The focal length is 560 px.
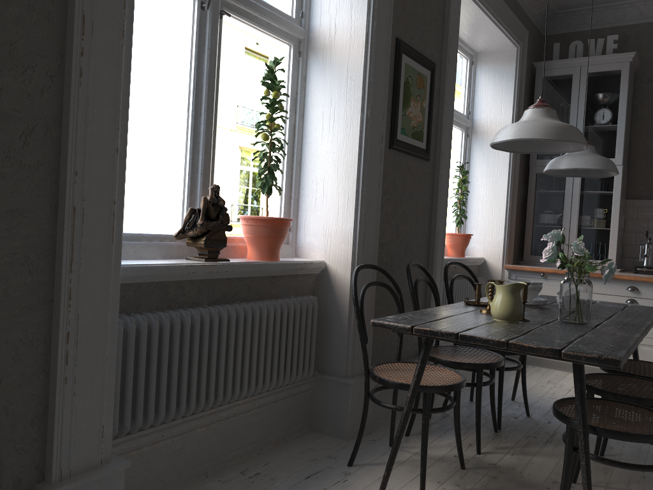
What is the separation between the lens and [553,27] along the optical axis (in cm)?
561

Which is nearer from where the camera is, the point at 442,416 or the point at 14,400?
the point at 14,400

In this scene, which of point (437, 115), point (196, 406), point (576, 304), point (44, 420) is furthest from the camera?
point (437, 115)

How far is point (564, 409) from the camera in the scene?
2.15 metres

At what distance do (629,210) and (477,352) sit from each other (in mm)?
2922

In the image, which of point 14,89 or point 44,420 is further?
point 44,420

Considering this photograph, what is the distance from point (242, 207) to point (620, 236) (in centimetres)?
484

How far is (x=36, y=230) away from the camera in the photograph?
5.03ft

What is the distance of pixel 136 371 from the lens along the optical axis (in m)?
2.00

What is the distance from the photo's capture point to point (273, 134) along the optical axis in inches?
105

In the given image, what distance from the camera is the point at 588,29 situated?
17.9 feet

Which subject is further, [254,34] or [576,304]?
[254,34]

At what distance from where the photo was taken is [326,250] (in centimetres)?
298

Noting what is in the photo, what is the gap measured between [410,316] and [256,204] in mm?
6003

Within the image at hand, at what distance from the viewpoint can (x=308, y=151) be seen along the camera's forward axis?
3050 millimetres

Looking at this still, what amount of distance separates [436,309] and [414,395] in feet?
1.70

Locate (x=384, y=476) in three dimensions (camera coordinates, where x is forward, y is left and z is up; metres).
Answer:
(2.25, -0.13, -0.92)

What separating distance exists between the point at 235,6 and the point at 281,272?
126cm

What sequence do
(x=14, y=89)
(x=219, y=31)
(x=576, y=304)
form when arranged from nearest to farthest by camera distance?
(x=14, y=89), (x=576, y=304), (x=219, y=31)

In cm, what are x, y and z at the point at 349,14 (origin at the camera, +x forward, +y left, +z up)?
(292, 1, 119)

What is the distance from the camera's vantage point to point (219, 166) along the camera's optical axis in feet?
24.4

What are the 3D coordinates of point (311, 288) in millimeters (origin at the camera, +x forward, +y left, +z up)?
(2988, 208, -231)

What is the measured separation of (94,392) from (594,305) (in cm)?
266
